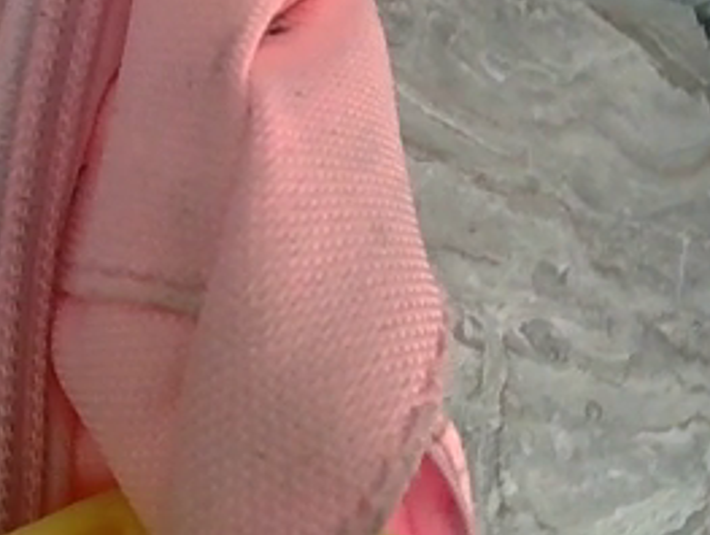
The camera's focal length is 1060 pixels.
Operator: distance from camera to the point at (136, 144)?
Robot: 9 cm
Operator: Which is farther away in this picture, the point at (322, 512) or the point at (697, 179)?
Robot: the point at (697, 179)
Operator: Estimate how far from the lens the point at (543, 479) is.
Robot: 60 cm
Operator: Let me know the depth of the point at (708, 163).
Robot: 80 cm
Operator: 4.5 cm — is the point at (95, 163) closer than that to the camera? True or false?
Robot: false
